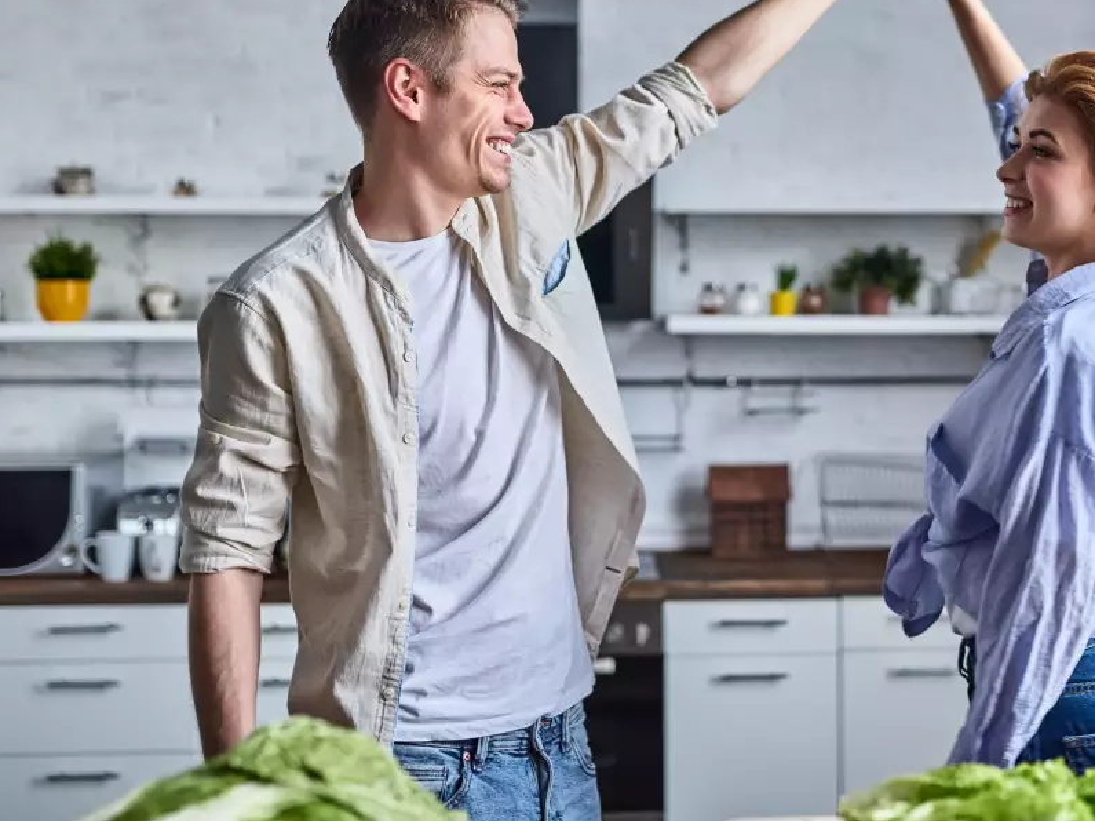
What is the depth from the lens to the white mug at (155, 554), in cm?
361.5
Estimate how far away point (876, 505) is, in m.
4.336
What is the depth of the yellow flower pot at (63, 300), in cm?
396.3
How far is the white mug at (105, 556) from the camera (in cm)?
361.1
